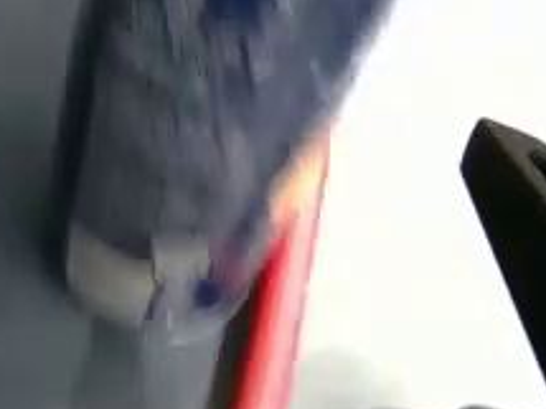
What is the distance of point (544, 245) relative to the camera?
11.8cm

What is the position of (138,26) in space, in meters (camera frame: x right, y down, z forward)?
(-0.025, -0.033, 0.153)

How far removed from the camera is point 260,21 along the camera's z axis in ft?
0.494

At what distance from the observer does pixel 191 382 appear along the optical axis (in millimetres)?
244

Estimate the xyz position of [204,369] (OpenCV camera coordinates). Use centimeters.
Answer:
(-2.0, 4.8, 24.7)

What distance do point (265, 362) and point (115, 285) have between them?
0.060 meters

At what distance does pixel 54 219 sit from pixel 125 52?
0.112 m

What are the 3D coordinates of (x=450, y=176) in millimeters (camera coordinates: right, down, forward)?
(280, -46, 1463)

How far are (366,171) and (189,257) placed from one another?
4.064 feet

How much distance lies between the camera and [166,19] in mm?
150

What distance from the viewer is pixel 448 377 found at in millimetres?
1321

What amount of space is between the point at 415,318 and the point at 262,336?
1.122 m

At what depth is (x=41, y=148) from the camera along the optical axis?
26.7cm

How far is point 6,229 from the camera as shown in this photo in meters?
0.252

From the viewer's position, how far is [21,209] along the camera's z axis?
0.256 meters

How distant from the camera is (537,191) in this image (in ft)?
0.392

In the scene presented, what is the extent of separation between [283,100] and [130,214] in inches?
1.89
